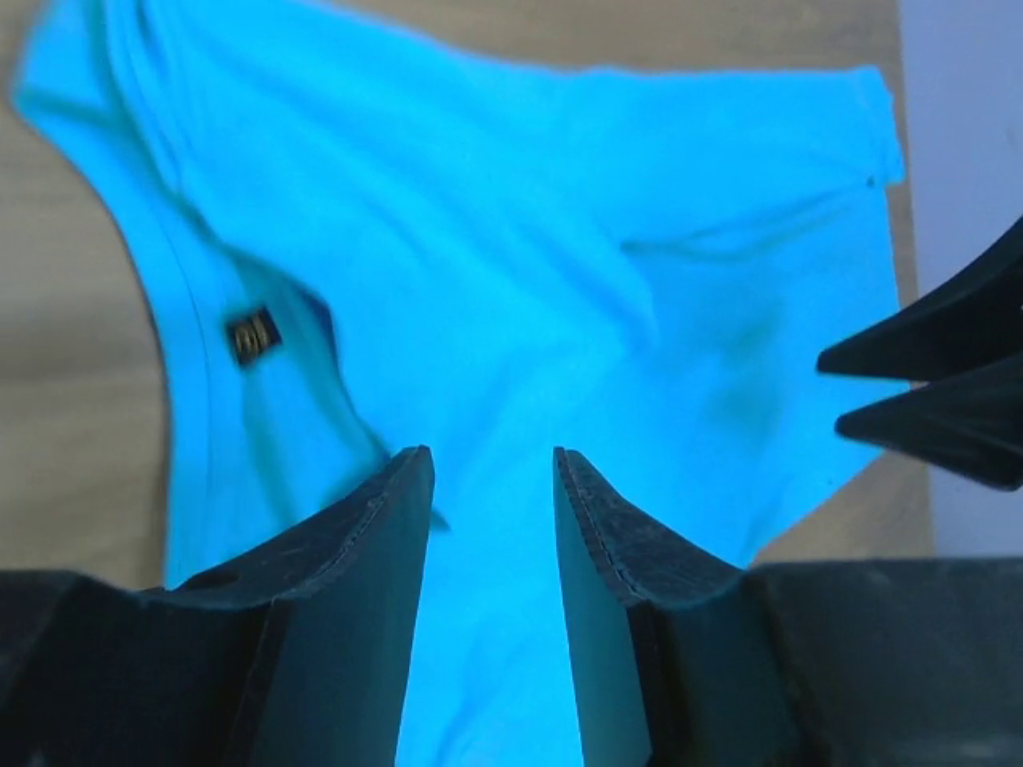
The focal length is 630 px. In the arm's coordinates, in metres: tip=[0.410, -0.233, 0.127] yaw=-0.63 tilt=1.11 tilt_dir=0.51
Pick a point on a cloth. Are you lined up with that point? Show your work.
Cloth: pixel (505, 262)
Going straight down, the gripper lands at: (322, 451)
Error right in the image ≈ 0.080 m
Error up in the image ≈ 0.082 m
Image right, in the arm's axes = (cos(yaw), sin(yaw)) = (cos(-0.63), sin(-0.63)) = (0.808, -0.589)
Image up, in the arm's axes = (-sin(yaw), cos(yaw)) = (0.589, 0.808)
Move = error right × image right + error up × image up = 0.080 × (0.808, -0.589) + 0.082 × (0.589, 0.808) = (0.113, 0.019) m
Goal = tip + move = (0.410, -0.233) + (0.113, 0.019) = (0.523, -0.214) m
Length of the move = √(0.113² + 0.019²) = 0.115 m
Lined up (within 0.02 m)? 0.115 ≥ 0.02, so no
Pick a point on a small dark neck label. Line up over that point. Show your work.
Small dark neck label: pixel (253, 334)
Going straight down, the gripper lands at: (322, 451)
Error right in the image ≈ -0.026 m
Error up in the image ≈ 0.041 m
Image right, in the arm's axes = (cos(yaw), sin(yaw)) = (cos(-0.63), sin(-0.63)) = (0.808, -0.589)
Image up, in the arm's axes = (-sin(yaw), cos(yaw)) = (0.589, 0.808)
Move = error right × image right + error up × image up = -0.026 × (0.808, -0.589) + 0.041 × (0.589, 0.808) = (0.003, 0.048) m
Goal = tip + move = (0.410, -0.233) + (0.003, 0.048) = (0.413, -0.185) m
Length of the move = √(0.003² + 0.048²) = 0.048 m
Lined up before the move (within 0.02 m)? 0.048 ≥ 0.02, so no
